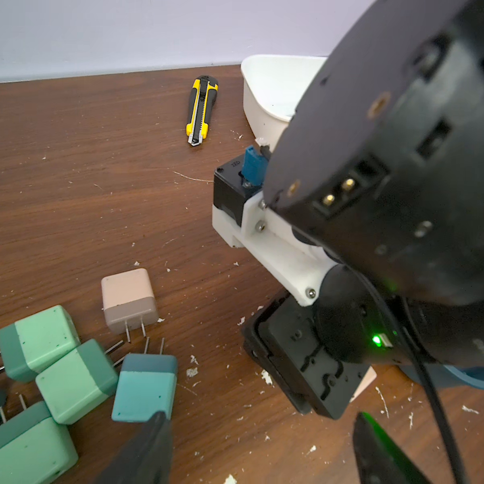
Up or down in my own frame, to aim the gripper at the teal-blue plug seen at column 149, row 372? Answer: You'd move down.
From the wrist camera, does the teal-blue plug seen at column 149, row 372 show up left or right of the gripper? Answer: My answer: left.
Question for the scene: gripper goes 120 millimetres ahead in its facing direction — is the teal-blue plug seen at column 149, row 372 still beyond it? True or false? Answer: False
